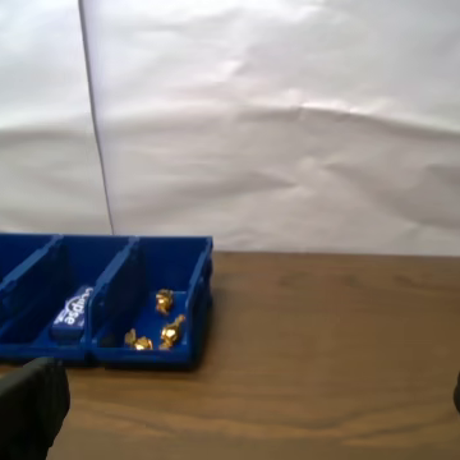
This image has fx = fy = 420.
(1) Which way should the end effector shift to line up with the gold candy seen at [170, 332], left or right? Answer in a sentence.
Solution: Relative to the gripper, the gold candy seen at [170, 332] is on the left.
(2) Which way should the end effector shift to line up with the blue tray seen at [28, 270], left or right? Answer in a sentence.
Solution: Relative to the gripper, the blue tray seen at [28, 270] is on the left.
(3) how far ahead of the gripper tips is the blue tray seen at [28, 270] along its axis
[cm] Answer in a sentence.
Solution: The approach depth from the fingertips to the blue tray seen at [28, 270] is about 30.1 cm.
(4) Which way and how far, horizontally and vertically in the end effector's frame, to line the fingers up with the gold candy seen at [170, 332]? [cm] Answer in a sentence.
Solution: The sideways and vertical offset from the gripper's axis to the gold candy seen at [170, 332] is 10.7 cm to the left and 23.1 cm down.
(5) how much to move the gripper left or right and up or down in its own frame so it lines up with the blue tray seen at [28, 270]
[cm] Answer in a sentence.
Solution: The alignment correction needed for the blue tray seen at [28, 270] in the gripper's own frame is 26.4 cm to the left and 17.5 cm down.
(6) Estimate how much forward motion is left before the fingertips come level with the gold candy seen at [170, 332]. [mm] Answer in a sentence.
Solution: Ignoring sideways offset, the gold candy seen at [170, 332] is ahead of the fingertips along the tool axis by 268 mm.
